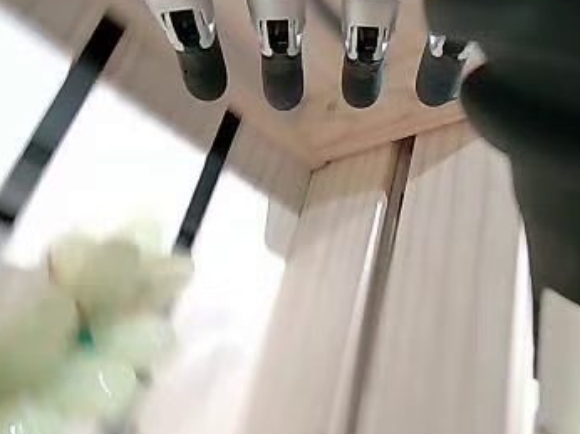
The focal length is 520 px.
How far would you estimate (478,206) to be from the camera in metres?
0.220

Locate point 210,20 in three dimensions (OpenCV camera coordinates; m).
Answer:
(-0.022, -0.054, 0.148)

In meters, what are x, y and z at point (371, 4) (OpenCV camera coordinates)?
(0.022, -0.058, 0.141)

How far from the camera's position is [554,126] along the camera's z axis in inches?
2.10

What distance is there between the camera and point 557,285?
0.207ft

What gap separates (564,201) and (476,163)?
18.4 centimetres

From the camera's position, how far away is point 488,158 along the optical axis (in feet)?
0.743

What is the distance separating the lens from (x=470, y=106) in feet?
0.208

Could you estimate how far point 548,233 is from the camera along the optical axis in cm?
6.1

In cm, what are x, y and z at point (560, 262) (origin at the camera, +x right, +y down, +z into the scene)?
(3.2, 0.5, 6.1)

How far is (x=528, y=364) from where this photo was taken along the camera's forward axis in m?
0.173

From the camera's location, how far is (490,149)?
22.7cm

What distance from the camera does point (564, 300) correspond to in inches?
2.48
